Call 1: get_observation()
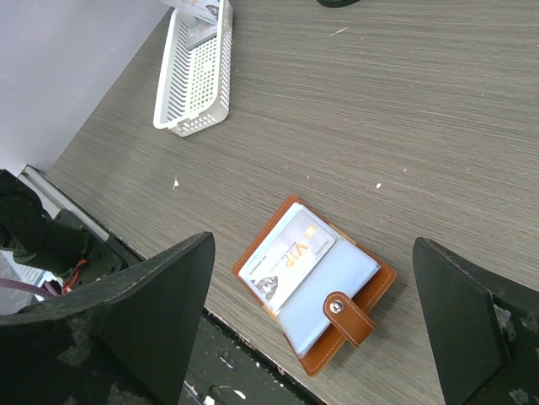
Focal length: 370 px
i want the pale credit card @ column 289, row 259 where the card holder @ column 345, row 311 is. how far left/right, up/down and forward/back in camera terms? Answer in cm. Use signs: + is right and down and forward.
4.7, 2.5, -8.6
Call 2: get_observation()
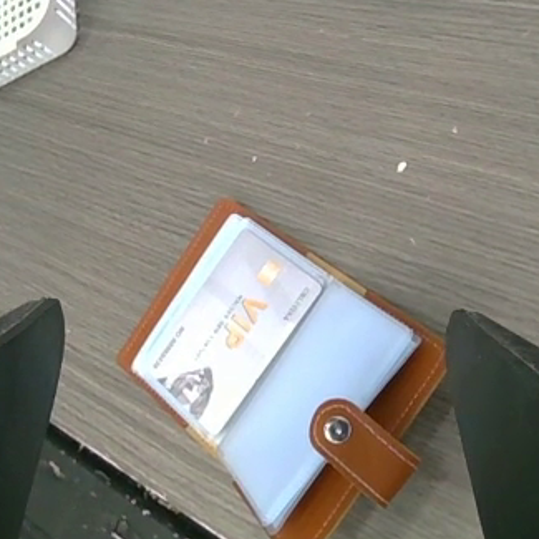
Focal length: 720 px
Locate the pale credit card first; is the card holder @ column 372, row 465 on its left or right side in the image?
right
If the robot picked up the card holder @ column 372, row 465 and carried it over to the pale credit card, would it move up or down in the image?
up
